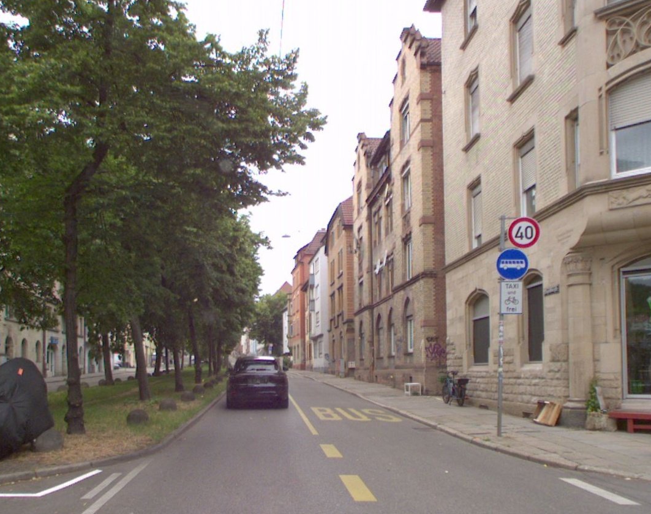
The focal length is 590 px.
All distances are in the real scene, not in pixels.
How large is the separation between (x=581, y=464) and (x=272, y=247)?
41.2 m

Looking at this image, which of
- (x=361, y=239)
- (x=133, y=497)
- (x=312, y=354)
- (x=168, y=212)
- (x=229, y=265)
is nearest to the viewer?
(x=133, y=497)

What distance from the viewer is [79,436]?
960 centimetres

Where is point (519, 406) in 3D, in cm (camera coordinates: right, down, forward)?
(487, 380, 1520)

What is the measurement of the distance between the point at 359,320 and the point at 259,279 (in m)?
9.94

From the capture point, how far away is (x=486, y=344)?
726 inches

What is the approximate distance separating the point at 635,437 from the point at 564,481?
427 cm

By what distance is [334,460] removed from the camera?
8.60 m

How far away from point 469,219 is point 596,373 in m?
7.94

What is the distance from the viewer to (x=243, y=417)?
50.3 feet

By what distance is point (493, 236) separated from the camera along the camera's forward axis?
1735 cm

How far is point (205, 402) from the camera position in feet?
59.6

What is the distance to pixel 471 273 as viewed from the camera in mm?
19281

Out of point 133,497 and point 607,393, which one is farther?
point 607,393

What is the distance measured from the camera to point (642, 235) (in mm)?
12581

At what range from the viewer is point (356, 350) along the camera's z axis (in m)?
40.5

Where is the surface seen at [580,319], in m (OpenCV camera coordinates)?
(5.35, 1.39, 13.14)

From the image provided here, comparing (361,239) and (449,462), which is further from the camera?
(361,239)

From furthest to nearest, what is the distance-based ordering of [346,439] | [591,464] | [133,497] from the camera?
[346,439], [591,464], [133,497]

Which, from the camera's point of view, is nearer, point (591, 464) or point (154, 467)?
point (154, 467)

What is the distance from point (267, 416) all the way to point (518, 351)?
6758 mm

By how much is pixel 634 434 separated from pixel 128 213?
32.8 ft

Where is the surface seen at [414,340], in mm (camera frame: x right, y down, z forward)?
(3732, 3649, 25921)
